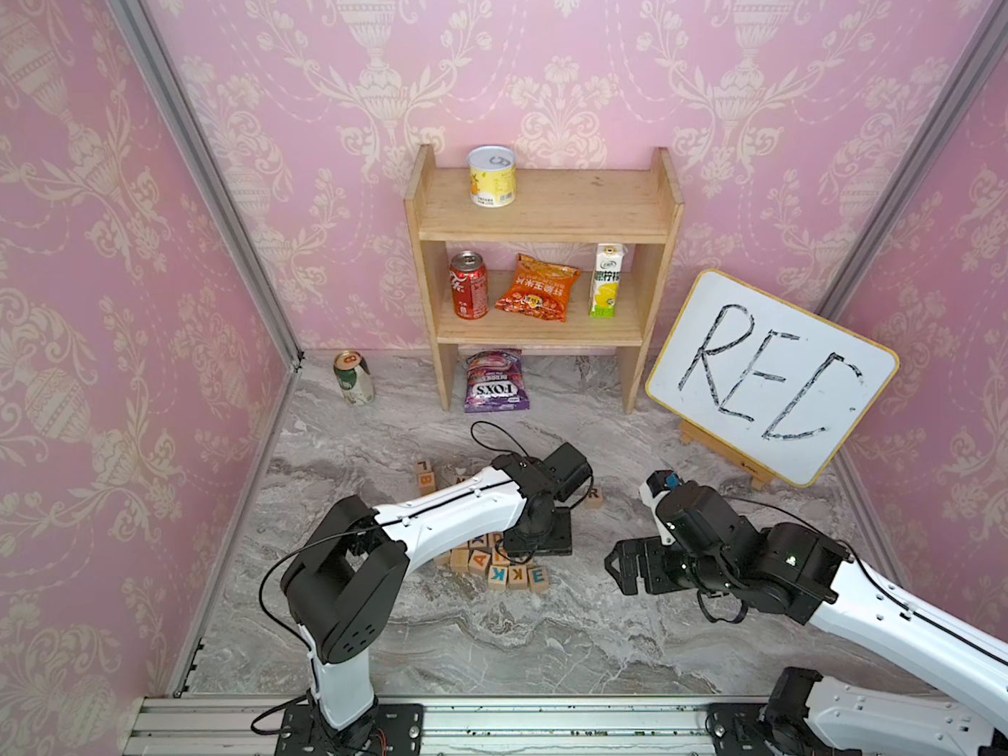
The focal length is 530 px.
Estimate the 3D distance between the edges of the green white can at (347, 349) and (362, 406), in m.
0.12
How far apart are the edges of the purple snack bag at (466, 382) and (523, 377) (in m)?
0.12
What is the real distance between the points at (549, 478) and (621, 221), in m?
0.41
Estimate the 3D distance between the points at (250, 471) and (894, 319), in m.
1.28
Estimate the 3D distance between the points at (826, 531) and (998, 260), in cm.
49.6
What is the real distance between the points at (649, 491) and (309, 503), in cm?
63.6
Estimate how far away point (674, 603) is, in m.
0.87
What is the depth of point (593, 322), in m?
0.99
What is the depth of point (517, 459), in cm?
66.1
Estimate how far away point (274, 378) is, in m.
1.20
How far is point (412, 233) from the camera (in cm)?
79.4
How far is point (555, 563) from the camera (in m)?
0.92
